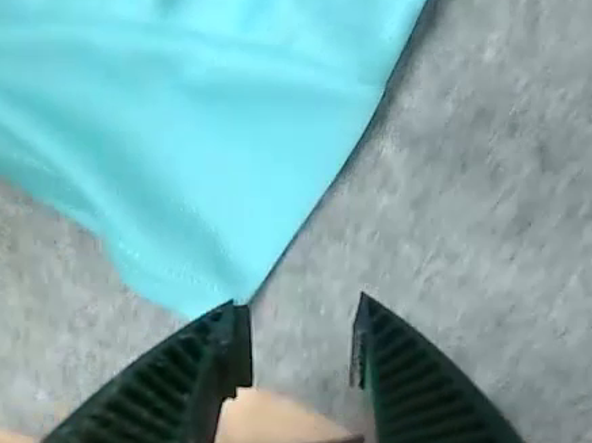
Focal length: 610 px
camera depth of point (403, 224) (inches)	8.3
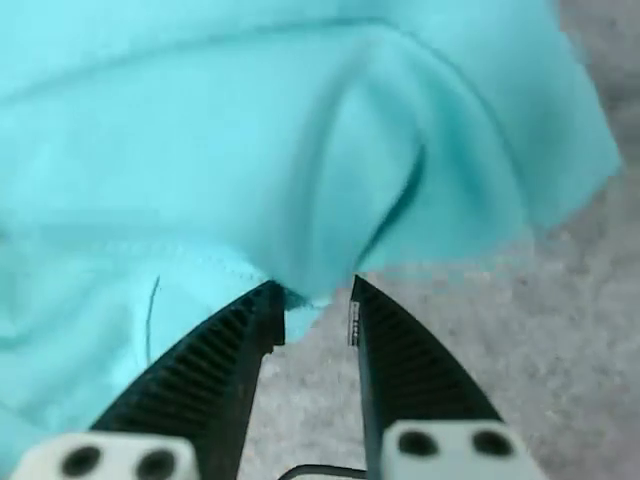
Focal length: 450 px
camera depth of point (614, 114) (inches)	4.2
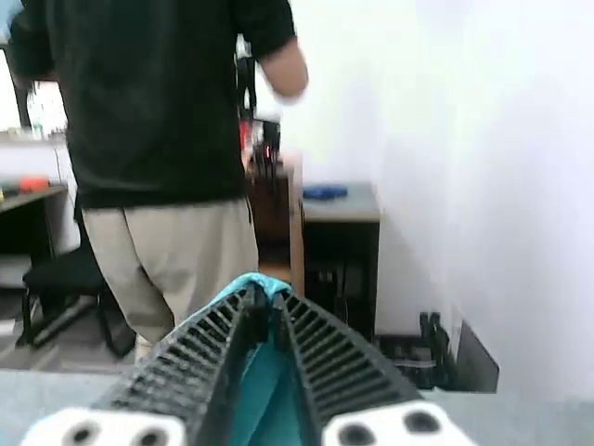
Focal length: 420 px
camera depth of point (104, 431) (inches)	2.8
